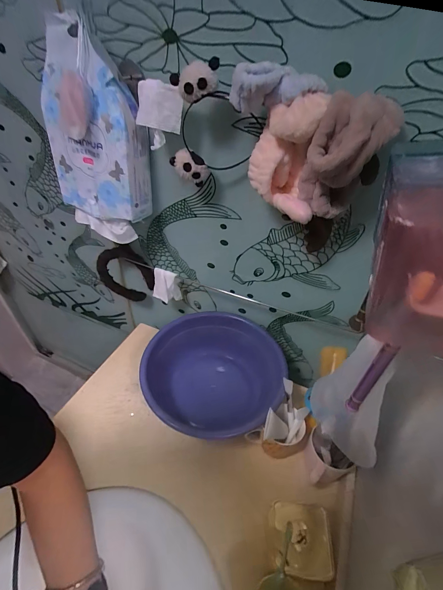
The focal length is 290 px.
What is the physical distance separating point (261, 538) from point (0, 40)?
1134 mm

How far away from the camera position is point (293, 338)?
738mm

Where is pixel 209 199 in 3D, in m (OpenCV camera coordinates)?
(-0.024, -0.199, 0.596)

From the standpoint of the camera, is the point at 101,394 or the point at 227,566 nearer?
the point at 227,566

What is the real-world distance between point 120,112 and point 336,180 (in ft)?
1.269

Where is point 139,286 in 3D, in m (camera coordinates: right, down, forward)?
(-0.245, -0.024, 0.851)

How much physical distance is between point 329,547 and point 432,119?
635mm

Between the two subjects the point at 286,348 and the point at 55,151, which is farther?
the point at 286,348

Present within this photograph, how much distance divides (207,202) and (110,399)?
0.511 meters

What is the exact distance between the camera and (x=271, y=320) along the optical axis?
73.3 cm

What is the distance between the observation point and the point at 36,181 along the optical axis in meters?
0.829

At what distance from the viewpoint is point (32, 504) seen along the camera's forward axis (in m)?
0.313

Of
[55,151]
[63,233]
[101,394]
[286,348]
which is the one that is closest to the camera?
[55,151]

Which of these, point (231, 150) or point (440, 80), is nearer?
point (440, 80)

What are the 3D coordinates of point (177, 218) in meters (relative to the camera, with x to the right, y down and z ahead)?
(-0.102, -0.176, 0.661)

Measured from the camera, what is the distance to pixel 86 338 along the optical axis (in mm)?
1531

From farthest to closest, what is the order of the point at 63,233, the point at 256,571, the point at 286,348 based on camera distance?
the point at 63,233, the point at 286,348, the point at 256,571

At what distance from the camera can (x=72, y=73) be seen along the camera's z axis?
1.659 feet

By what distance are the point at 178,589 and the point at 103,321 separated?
90.5 cm

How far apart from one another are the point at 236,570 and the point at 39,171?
101.8 centimetres

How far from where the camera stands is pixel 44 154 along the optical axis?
0.746 meters

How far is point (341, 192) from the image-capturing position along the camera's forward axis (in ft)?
1.390

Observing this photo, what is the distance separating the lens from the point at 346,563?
465 mm
